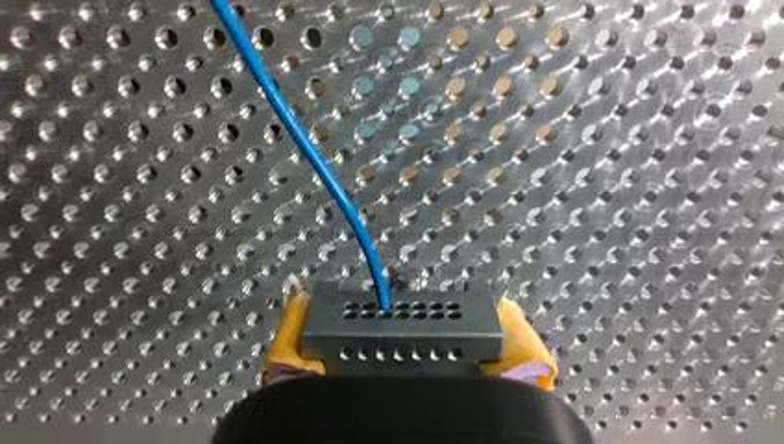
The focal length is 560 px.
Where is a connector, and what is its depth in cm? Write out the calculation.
Position in the image: (402, 324)
Opposite edges: (304, 328), (502, 328)
Size in pixels = 502 - 304 = 198 px
Real size: about 4.0 cm
Depth = focal length * real size / size in pixels = 560 * 4.0 / 198 = 11.3 cm
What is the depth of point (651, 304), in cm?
28.5
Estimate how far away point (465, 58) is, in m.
0.23
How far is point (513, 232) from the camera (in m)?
0.27
